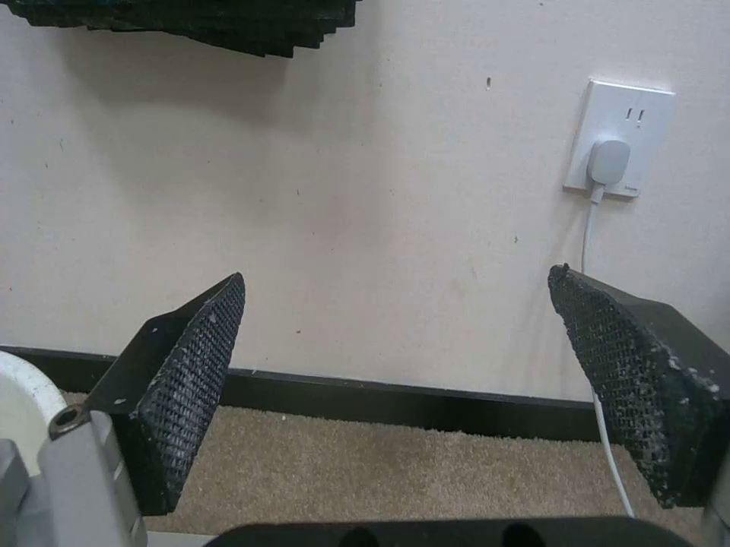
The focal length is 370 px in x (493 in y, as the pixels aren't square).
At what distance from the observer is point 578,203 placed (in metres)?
0.442

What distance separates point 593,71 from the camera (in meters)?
0.377

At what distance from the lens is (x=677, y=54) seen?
1.212ft

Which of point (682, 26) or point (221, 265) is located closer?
point (682, 26)

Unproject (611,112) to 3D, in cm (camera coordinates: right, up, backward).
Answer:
(26.1, 12.8, -38.9)

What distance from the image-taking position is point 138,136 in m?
0.429

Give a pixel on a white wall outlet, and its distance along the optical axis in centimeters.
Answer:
[620, 134], 39.8 centimeters

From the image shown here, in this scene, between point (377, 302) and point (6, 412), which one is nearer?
point (6, 412)

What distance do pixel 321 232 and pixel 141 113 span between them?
0.228 metres

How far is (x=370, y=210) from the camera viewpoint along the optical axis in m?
0.457

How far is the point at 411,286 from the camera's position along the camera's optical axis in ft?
1.635

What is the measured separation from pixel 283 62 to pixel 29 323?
1.548 feet

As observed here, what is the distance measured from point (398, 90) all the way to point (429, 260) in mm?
166

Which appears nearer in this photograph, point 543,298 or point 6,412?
point 6,412

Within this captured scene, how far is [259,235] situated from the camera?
0.475 metres

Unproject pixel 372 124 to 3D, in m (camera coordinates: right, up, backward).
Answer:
(0.007, 0.126, -0.415)

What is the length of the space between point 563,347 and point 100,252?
2.126 feet

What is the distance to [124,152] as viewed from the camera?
43.6 centimetres
